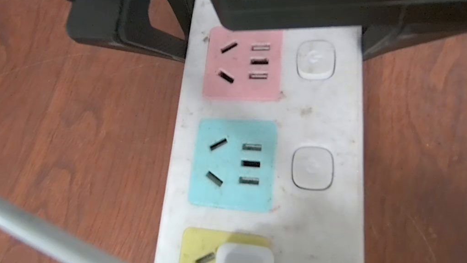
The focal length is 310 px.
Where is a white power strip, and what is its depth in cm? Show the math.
Location: (312, 221)
Edge pixels: (166, 190), (363, 189)
Apparent span = sqrt((363 - 166)^2 + (190 - 189)^2) = 197 px
Actual span ≈ 7.4 cm
Distance from the camera = focal length * actual span / apparent span = 310 * 7.4 / 197 = 11.6 cm
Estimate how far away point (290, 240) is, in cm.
10.9
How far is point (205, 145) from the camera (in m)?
0.124
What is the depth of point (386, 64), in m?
0.151
